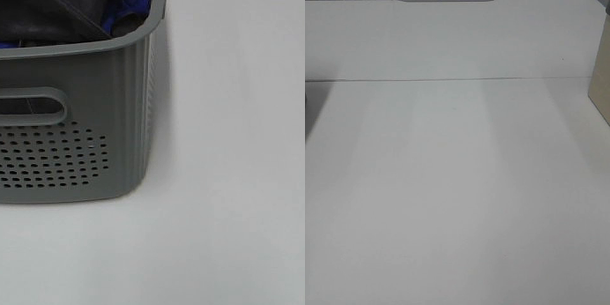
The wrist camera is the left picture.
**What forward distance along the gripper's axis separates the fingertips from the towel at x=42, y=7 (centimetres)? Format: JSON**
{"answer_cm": 35.8}

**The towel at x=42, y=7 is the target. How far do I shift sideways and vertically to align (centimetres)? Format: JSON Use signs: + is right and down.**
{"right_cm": -9.3, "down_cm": -6.3}

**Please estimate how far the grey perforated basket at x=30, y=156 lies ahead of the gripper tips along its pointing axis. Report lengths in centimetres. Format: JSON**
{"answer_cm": 24.7}

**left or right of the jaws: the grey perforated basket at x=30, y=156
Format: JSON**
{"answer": "left"}

